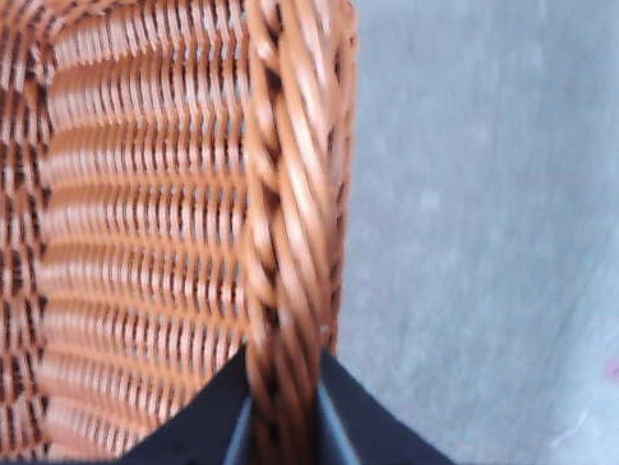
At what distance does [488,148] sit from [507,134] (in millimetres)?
13

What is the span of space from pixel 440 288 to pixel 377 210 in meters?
0.057

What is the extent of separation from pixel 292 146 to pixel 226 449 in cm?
5.3

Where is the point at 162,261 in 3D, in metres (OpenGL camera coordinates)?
(-0.052, -0.010, -0.203)

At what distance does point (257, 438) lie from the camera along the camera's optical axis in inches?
3.49

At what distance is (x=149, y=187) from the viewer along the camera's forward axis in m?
0.209

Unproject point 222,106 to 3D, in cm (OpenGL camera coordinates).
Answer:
(-2.9, 4.2, -19.0)

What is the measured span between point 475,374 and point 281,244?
0.225m

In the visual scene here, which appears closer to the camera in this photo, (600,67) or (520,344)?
(520,344)

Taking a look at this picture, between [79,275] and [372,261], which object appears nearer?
[79,275]

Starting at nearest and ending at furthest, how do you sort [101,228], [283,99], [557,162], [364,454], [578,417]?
[364,454]
[283,99]
[101,228]
[578,417]
[557,162]

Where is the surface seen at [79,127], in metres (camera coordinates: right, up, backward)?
(-0.095, 0.044, -0.238)

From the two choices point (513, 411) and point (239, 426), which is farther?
point (513, 411)

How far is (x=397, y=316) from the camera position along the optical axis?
31.7cm

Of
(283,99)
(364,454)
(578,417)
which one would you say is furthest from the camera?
(578,417)

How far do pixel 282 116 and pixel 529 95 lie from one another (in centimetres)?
26.2

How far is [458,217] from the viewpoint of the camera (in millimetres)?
322

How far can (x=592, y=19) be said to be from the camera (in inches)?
13.04

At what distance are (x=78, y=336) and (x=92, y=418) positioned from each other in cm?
3.3

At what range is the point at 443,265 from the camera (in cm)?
31.7

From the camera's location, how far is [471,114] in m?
0.334

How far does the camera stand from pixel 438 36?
13.85 inches

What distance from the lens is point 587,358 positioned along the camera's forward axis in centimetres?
28.9
